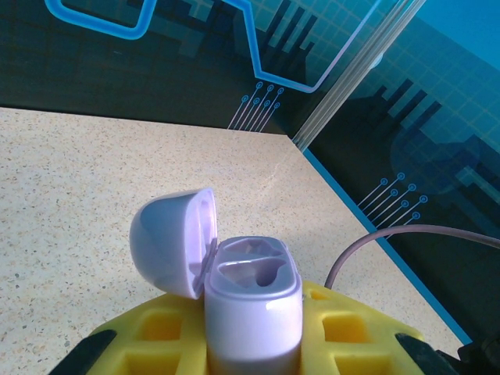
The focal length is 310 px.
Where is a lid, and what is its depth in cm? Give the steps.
Location: (174, 226)
Endpoints: (173, 194), (173, 293)
Apparent span = 293 − 194 = 99 px
Physical span ≈ 2.1 cm
Depth = focal length × physical span ÷ apparent span = 310 × 2.1 ÷ 99 = 6.6 cm
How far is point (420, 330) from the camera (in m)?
0.562
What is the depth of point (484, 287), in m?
0.628
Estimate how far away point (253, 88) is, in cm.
67.0
